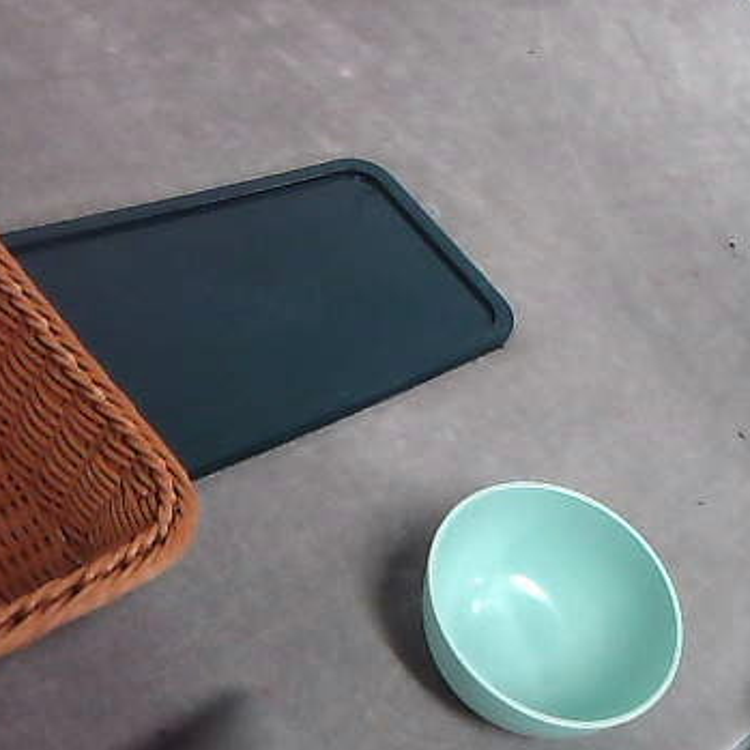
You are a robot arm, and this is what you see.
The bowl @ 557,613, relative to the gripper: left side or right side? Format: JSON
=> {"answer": "right"}
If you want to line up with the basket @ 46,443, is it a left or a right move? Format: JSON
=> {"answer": "left"}
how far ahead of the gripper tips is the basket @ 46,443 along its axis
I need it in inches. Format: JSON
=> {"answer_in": 10.9}
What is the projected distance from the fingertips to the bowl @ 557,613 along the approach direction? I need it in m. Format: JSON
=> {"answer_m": 0.317}
